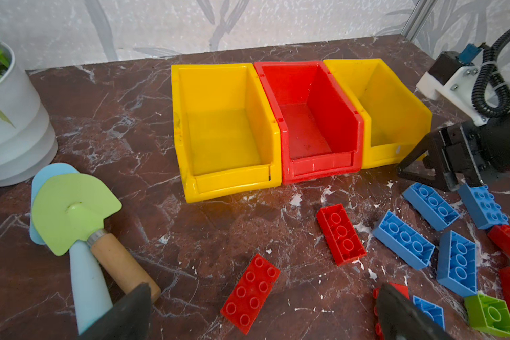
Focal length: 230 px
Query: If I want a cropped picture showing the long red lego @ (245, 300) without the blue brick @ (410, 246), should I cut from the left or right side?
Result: Right.
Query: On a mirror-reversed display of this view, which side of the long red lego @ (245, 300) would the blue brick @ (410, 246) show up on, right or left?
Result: Left.
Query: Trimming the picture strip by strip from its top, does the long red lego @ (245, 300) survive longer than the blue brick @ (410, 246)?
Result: Yes.
